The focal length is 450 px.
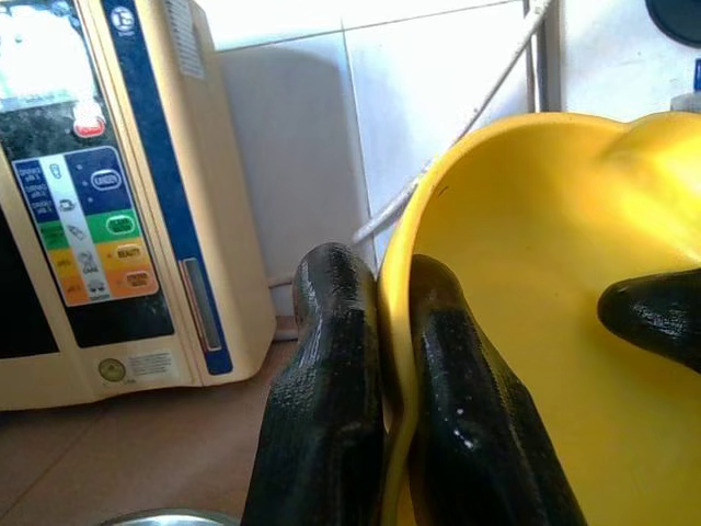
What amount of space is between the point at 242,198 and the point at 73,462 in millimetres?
226

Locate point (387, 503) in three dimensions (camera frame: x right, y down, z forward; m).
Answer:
(0.004, 0.035, 0.064)

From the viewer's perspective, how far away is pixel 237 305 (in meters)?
0.32

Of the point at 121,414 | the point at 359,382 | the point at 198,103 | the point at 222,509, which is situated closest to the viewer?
the point at 359,382

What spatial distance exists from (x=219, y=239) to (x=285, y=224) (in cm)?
16.1

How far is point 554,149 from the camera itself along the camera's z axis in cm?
12.9

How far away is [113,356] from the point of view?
31.7 centimetres

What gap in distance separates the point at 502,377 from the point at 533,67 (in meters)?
0.41

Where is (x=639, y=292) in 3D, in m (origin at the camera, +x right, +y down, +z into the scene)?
(0.085, 0.010, 0.132)

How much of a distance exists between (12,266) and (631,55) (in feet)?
1.77

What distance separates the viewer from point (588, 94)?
420 millimetres

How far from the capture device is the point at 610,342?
0.15 meters

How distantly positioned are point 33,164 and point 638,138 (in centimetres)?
32.7

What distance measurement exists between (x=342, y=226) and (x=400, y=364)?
0.40 metres

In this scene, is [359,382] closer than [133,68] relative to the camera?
Yes

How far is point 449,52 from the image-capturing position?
0.42 meters

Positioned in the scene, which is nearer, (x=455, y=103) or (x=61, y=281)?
(x=61, y=281)

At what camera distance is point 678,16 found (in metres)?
0.40

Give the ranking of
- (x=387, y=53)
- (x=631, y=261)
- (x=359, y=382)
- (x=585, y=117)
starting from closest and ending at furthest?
(x=359, y=382), (x=585, y=117), (x=631, y=261), (x=387, y=53)

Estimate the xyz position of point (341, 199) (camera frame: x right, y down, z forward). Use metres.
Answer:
(-0.015, -0.062, 0.455)

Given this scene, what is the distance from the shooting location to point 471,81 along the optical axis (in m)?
0.42

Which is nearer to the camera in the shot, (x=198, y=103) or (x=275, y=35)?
(x=198, y=103)

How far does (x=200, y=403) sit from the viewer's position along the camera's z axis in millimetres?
344
